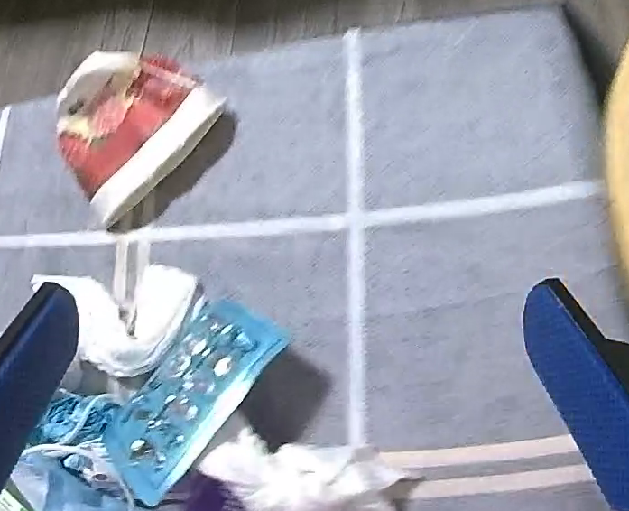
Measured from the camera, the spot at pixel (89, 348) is 27.8 cm away.
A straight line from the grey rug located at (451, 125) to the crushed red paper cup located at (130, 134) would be 17.3 cm long.
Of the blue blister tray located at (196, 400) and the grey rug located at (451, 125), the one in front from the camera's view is the blue blister tray.
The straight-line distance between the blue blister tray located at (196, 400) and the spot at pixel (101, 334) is 7.8 cm.
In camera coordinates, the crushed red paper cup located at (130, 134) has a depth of 29.0 cm.
